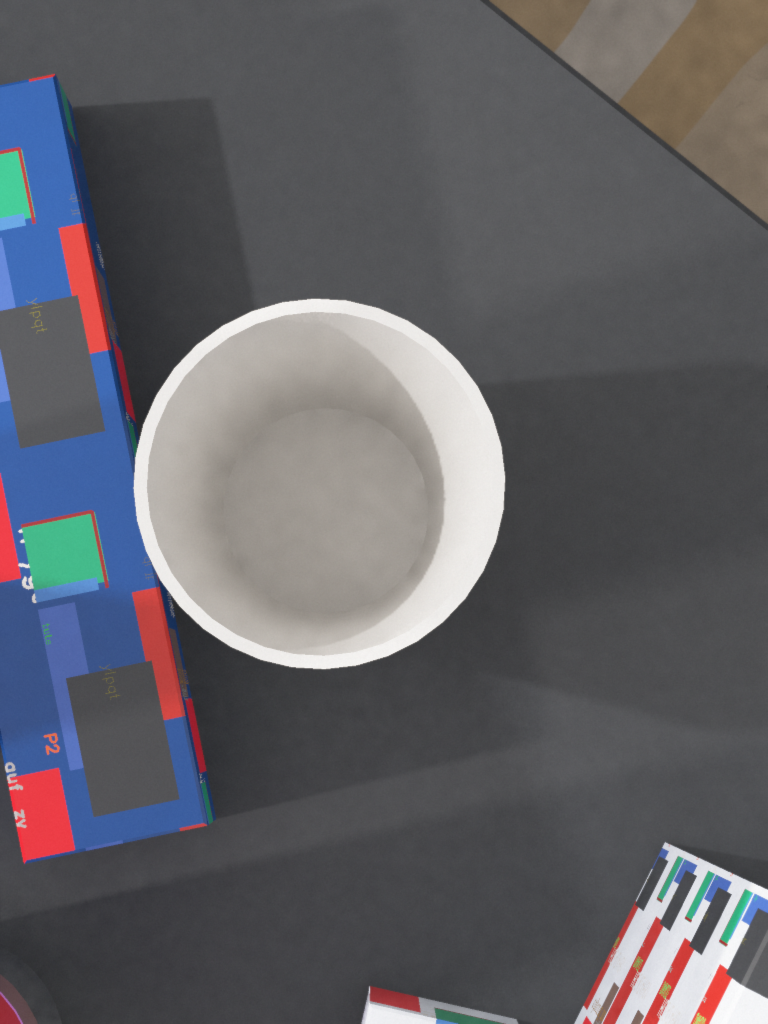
**How far is the spot at <567, 638> from the spot at <589, 402> in meters? Leave out the unit.**
0.063

**From the viewpoint of this shot, is the cup at <319, 483> under 0.49 meters away? True or false?**
False.

**Tell me the distance between the box at <77, 528> and the cup at <319, 483>. Measure in meters. Leave out the unit.**
0.071

**The box at <77, 528>: more than 0.5 meters from the lens or not? True or false?**
True.

**dist the spot at <757, 876> to the spot at <180, 729> in meters? Leave out the unit.**
0.159

**What's the depth to the spot at <757, 876> in meters? Leave out the unit.**
0.714

**distance camera the spot at <180, 729>
Measure in meters. Leave out the unit.**
0.677

